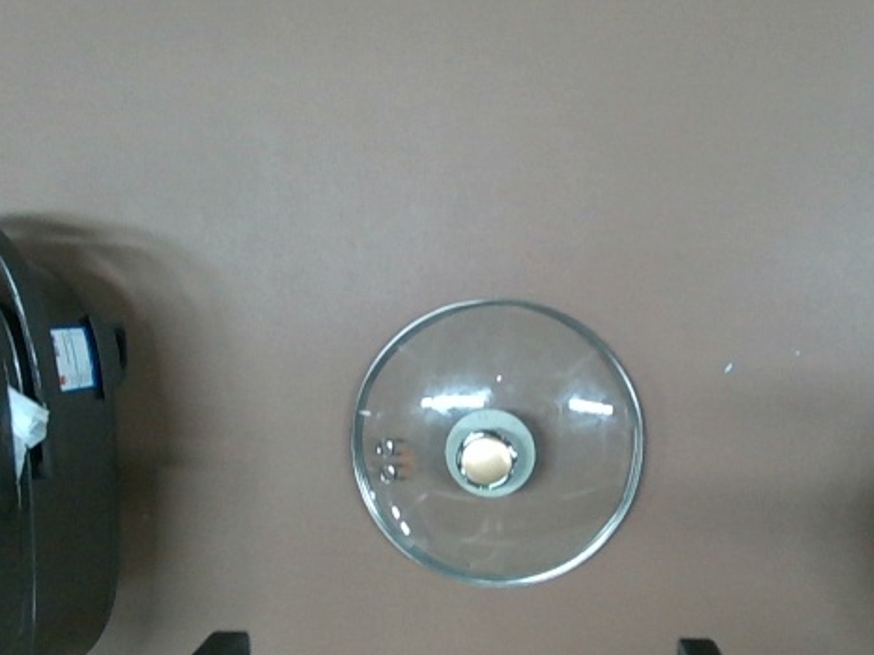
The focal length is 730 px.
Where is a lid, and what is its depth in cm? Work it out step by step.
Position in the image: (497, 433)
Edges: (353, 443), (641, 443)
Span in pixels = 641 − 353 = 288 px
Actual span ≈ 23.9 cm
Distance from the camera = focal length × actual span / span in pixels = 730 × 23.9 / 288 = 60.6 cm
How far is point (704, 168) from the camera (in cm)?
56.4
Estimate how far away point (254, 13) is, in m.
0.572
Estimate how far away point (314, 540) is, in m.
0.625
